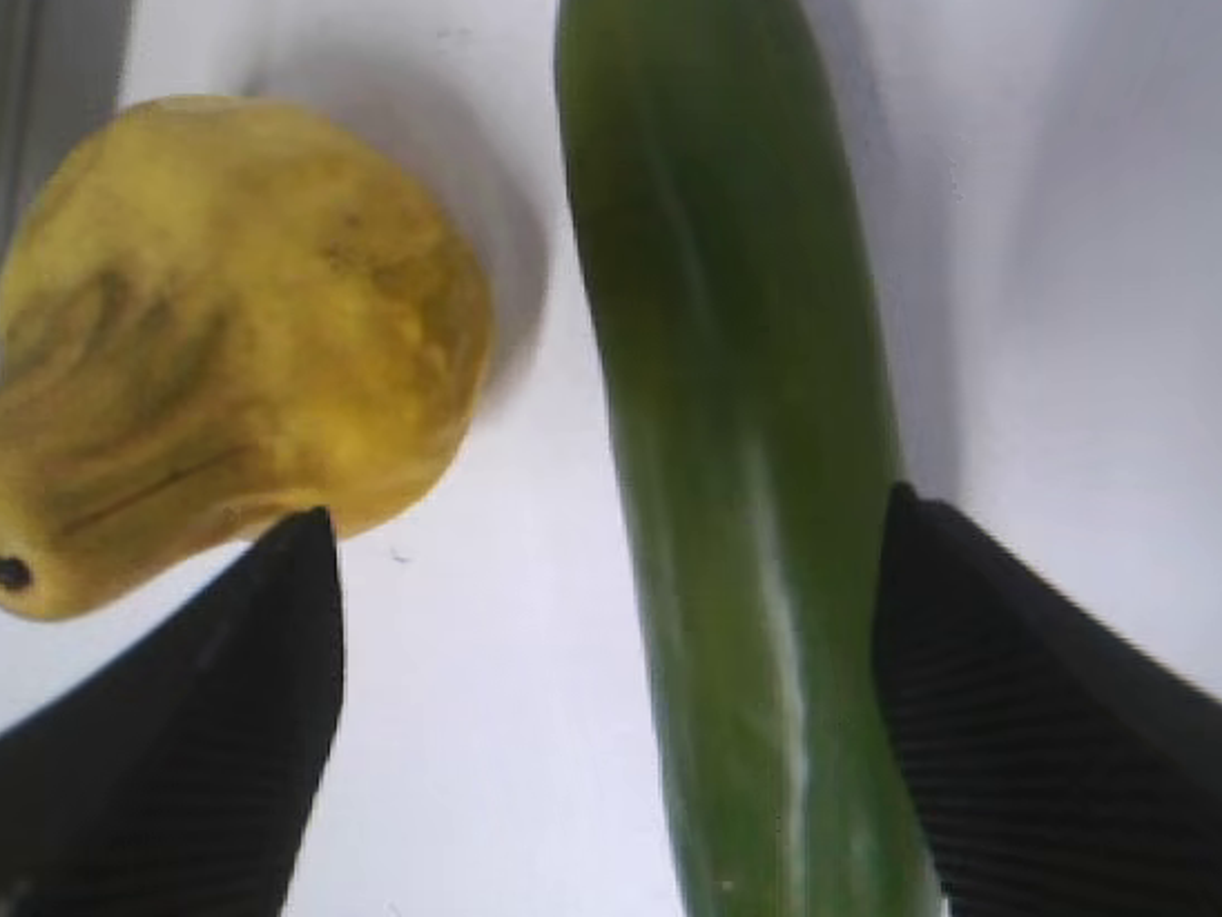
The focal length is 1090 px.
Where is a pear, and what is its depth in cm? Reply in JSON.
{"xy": [239, 360], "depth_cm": 14.5}
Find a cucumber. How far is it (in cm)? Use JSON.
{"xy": [728, 407], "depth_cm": 14.5}
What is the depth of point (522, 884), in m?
0.22
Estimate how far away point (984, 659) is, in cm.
9.3
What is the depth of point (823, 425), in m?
0.14
